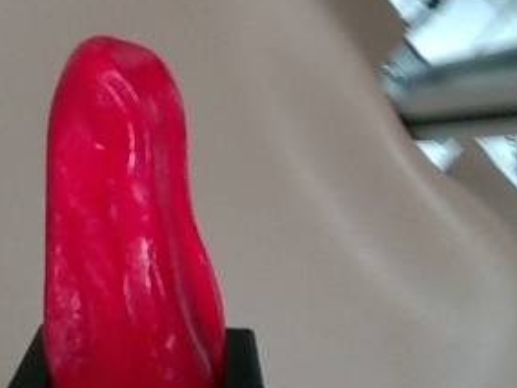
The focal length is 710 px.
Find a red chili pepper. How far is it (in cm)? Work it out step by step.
Location: (133, 325)
Edge pixels: (46, 296), (219, 296)
Size in the image = 219 − 46 = 173 px
Real size ≈ 3.5 cm
Depth = focal length × real size / size in the image = 710 × 3.5 / 173 = 14.4 cm
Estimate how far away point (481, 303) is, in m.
0.47
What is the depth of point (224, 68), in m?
0.42
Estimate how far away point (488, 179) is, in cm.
47.4
